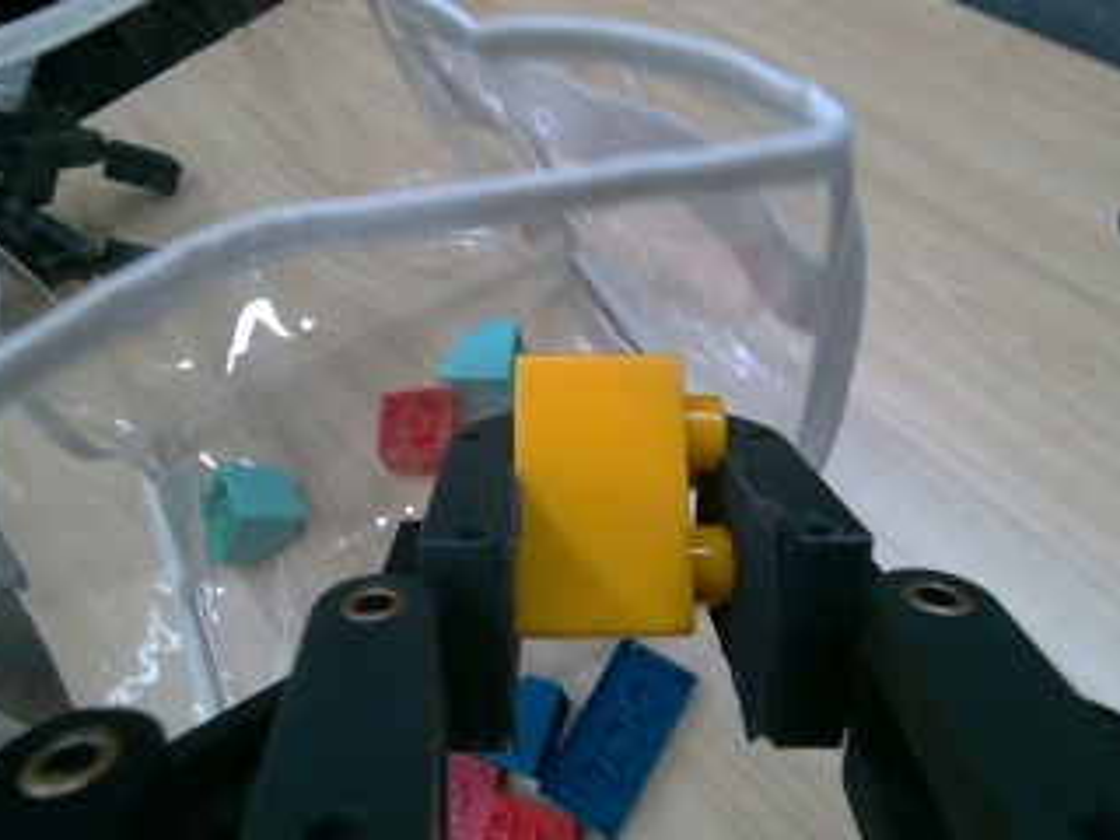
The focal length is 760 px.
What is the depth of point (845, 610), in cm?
7.4
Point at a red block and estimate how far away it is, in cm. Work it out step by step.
Location: (418, 411)
Edges: (418, 390), (418, 474)
Span in the image = 474 - 390 = 84 px
Physical span ≈ 3.8 cm
Depth = focal length × physical span / span in the image = 760 × 3.8 / 84 = 34.4 cm
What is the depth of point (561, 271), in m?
0.393
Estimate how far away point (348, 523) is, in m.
0.340
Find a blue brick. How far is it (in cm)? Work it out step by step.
Location: (603, 764)
Edges: (578, 714), (657, 759)
Span in the image = √((657 - 578)² + (759 - 714)²) = 91 px
Physical span ≈ 3.1 cm
Depth = focal length × physical span / span in the image = 760 × 3.1 / 91 = 25.9 cm
